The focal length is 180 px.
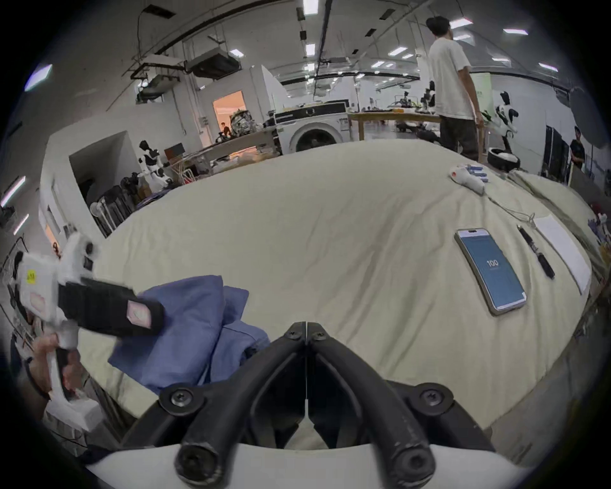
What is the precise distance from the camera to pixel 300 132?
1.316 metres

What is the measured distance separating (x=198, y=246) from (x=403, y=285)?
39.5cm

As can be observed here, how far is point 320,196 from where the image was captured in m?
0.422

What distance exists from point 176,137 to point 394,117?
651.8cm

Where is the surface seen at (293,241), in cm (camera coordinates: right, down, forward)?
(-2.1, -0.6, 30.6)

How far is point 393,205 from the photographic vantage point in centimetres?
32.9

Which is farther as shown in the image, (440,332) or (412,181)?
(412,181)

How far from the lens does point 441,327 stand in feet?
0.466

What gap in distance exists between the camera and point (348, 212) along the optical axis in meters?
0.343

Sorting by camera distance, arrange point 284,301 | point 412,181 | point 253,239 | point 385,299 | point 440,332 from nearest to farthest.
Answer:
point 440,332 < point 385,299 < point 284,301 < point 253,239 < point 412,181

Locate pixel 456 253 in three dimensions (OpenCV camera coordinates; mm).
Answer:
(221, 13, 205)

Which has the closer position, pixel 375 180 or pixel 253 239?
pixel 253 239

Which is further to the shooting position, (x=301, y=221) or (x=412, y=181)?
(x=412, y=181)

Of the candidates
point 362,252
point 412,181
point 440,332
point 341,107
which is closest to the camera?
point 440,332

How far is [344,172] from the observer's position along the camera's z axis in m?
0.532

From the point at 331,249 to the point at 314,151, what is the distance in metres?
0.783

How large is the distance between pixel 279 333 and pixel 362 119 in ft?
5.429

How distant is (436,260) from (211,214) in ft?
1.776

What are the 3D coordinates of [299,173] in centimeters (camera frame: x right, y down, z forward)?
(-2.0, -25.0, 60.5)

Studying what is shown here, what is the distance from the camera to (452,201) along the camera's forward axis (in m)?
0.300

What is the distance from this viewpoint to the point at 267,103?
4787 mm

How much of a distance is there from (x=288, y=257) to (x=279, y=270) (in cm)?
2.7

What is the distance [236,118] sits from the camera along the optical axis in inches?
55.23
